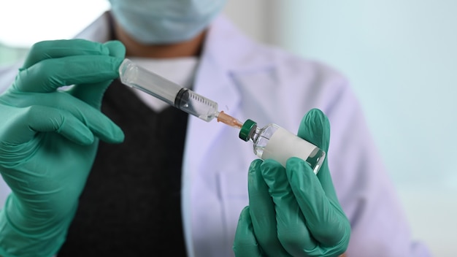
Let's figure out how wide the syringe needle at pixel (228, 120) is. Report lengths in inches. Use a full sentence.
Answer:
A gripper closing on the syringe needle at pixel (228, 120) needs an opening of about 0.2 in.
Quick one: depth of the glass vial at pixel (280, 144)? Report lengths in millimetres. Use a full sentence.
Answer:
The glass vial at pixel (280, 144) lies at roughly 412 mm from the camera.
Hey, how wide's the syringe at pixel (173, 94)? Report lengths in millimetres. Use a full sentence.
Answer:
The syringe at pixel (173, 94) is roughly 13 mm across.
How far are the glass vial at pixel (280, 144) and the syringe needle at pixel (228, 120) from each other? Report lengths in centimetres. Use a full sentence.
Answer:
The straight-line distance between the glass vial at pixel (280, 144) and the syringe needle at pixel (228, 120) is 5.0 cm.
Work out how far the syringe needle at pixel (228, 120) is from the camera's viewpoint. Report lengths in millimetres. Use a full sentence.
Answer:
The depth of the syringe needle at pixel (228, 120) is 449 mm.
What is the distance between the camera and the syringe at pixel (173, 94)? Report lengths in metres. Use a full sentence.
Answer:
Seen from the camera, the syringe at pixel (173, 94) lies at a depth of 0.449 m.
